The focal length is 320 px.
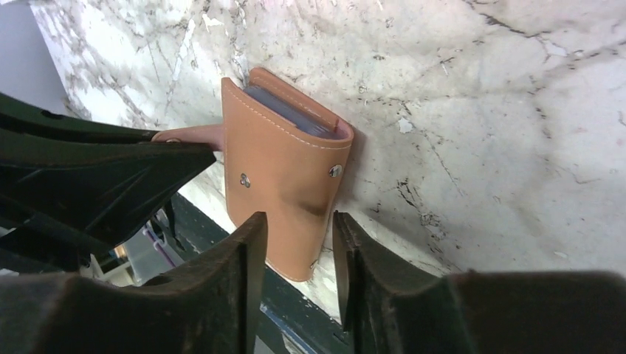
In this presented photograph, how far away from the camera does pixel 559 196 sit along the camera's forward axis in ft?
0.31

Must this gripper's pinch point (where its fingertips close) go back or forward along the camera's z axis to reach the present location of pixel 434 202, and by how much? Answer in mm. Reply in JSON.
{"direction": "back", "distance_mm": 22}

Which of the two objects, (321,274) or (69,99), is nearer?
(321,274)

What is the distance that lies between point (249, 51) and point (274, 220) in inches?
3.59

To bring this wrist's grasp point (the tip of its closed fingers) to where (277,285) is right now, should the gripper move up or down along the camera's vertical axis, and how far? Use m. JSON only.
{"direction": "down", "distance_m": 0.069}

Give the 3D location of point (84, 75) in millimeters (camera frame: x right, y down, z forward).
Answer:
(-302, -136, 413)

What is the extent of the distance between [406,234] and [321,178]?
46 millimetres

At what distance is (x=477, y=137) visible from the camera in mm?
106

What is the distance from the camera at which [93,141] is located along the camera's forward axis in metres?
0.17

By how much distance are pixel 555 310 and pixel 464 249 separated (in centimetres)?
10.2

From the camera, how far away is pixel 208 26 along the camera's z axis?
0.601 ft

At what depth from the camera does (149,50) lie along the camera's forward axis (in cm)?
25.0

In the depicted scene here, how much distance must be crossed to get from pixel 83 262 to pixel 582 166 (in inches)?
8.74

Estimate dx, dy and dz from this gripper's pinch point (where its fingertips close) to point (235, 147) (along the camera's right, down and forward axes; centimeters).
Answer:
(-3.6, -3.6, 2.4)

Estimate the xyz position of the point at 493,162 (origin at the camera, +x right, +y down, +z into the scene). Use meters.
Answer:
(0.059, -0.006, 0.105)

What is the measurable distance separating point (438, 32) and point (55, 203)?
0.605 feet

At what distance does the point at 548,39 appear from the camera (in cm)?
8.3

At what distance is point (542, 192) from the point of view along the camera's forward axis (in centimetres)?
9.9

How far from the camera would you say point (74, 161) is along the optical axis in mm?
146

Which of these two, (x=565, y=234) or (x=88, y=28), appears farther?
(x=88, y=28)

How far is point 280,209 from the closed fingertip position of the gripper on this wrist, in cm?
2.1

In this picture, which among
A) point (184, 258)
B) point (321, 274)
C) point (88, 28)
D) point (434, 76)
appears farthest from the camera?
point (184, 258)

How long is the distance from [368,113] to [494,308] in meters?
0.11

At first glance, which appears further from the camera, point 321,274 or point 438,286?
point 321,274

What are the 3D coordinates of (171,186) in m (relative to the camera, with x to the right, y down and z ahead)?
(-0.088, 0.004, 0.196)

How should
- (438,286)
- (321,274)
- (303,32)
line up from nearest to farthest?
(438,286) < (303,32) < (321,274)

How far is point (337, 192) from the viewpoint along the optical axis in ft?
0.54
